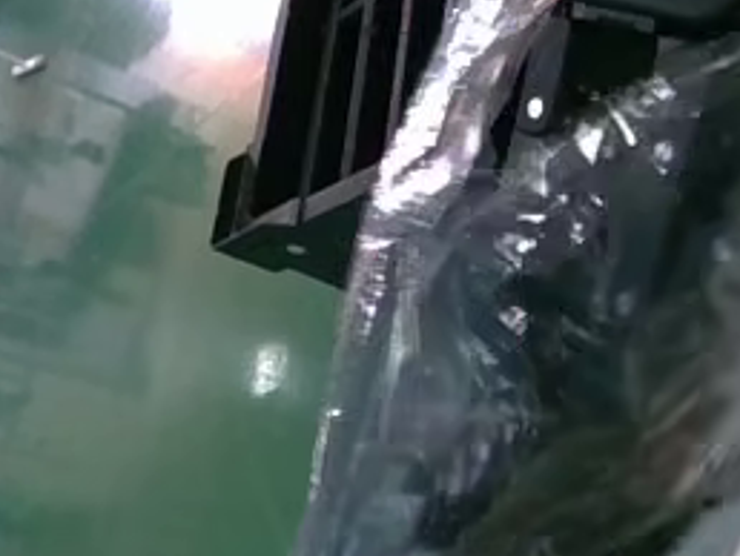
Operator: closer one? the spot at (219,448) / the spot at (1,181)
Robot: The spot at (219,448).
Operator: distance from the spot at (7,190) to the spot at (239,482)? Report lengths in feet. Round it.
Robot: 9 ft.
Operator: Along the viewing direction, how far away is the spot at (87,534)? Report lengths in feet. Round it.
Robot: 10 ft.
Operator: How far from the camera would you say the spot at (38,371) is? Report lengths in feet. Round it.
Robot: 12 ft.
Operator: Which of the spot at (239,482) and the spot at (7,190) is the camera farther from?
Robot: The spot at (7,190).
